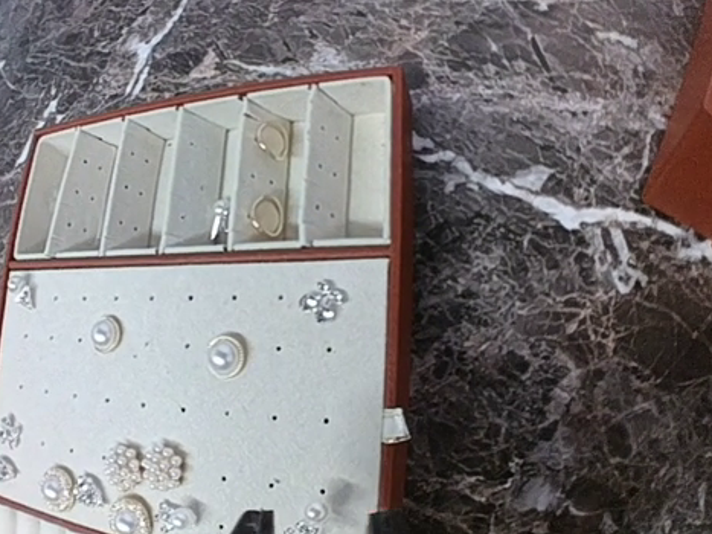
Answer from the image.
Euclidean the point at <706, 48>–the mixed jewelry seen at <142, 467> (centimeters): 20.6
the small pearl-and-crystal stud seen at <310, 525> depth (from camera) (centimeters): 12.5
the mixed jewelry seen at <142, 467> depth (centimeters): 13.9
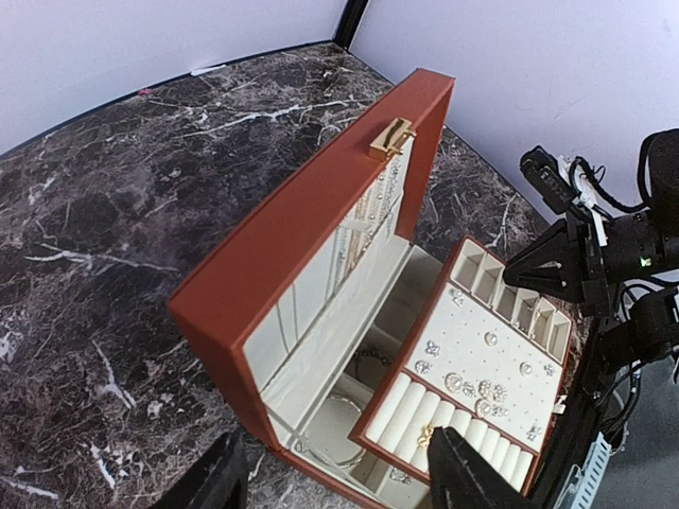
Euclidean the point at <226, 326>–the gold clasp seen at <390, 138> (centimeters): 10.7
the point at <474, 49> depth (from camera) (centimeters): 55.5
the gold clasp seen at <390, 138> depth (centimeters): 15.5
